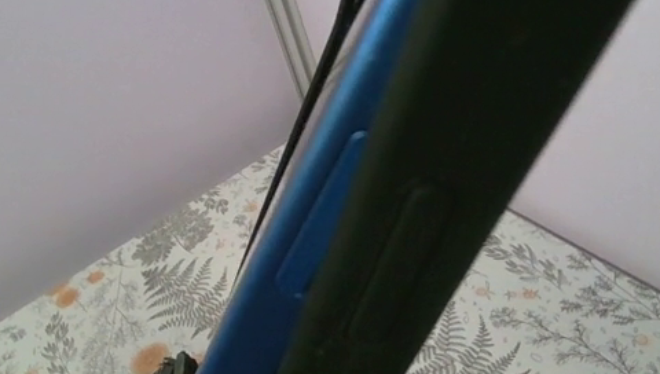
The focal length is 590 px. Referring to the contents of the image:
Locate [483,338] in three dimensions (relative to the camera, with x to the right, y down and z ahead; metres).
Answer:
(0.132, 0.131, 0.508)

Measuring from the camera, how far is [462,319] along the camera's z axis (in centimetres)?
52.8

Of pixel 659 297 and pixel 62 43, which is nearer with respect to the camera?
pixel 659 297

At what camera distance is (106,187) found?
2.516 feet

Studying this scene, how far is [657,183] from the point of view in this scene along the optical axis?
0.446 metres

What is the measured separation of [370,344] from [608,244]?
53.1 cm

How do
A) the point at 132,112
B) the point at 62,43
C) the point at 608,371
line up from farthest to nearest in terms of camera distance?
1. the point at 132,112
2. the point at 62,43
3. the point at 608,371

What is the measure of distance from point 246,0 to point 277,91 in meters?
0.137

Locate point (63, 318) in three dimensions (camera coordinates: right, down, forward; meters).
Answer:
(-0.305, 0.150, 0.665)

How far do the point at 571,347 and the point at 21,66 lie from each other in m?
0.627

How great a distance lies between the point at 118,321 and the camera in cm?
63.9

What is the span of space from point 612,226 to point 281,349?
0.514 m

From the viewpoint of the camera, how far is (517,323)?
0.510m

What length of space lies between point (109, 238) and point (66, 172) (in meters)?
0.115

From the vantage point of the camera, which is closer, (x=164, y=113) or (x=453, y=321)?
(x=453, y=321)

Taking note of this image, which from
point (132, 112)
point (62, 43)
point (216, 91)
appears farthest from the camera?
point (216, 91)

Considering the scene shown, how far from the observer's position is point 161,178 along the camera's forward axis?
0.805m

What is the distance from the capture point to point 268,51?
0.820 metres

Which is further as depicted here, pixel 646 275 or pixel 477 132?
pixel 646 275

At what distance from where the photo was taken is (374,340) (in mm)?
58

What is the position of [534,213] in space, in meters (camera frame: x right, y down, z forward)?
(0.205, 0.027, 0.597)

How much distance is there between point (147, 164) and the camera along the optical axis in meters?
0.787

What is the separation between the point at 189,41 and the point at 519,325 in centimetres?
51.6
